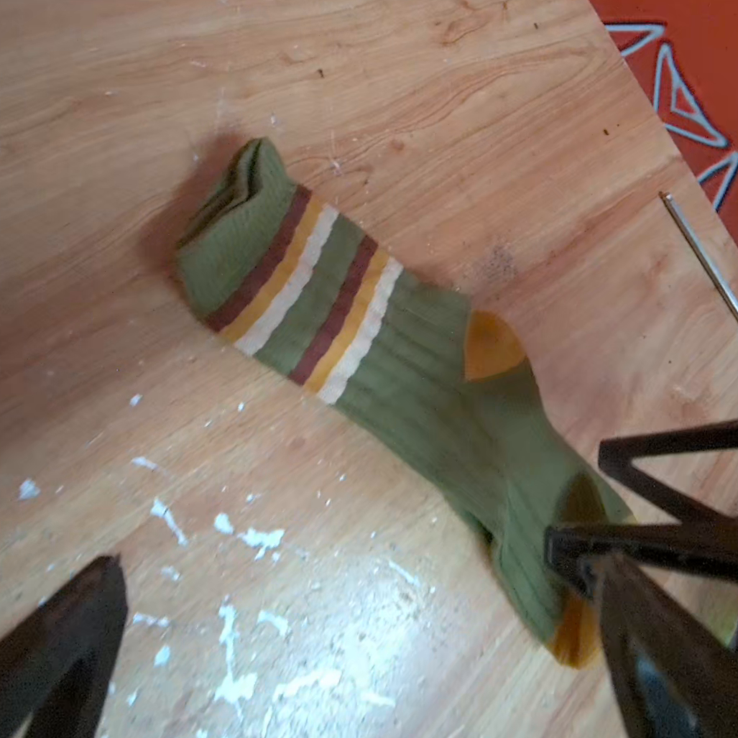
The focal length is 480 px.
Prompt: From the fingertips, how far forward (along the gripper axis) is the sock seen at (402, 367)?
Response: Approx. 154 mm.

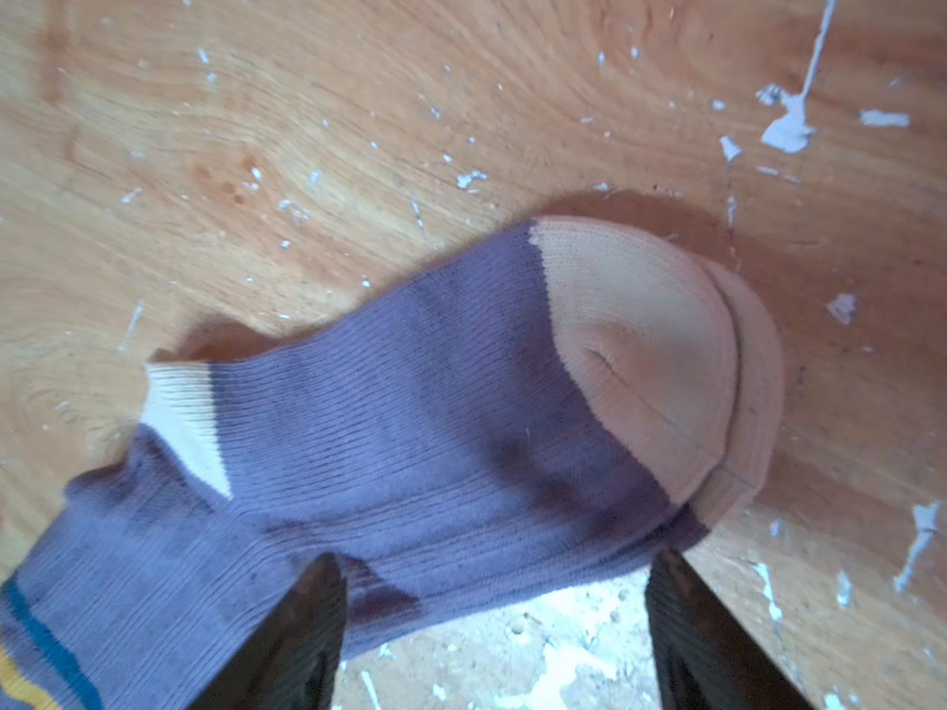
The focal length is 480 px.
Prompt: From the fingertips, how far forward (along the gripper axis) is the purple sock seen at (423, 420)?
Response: Approx. 43 mm.

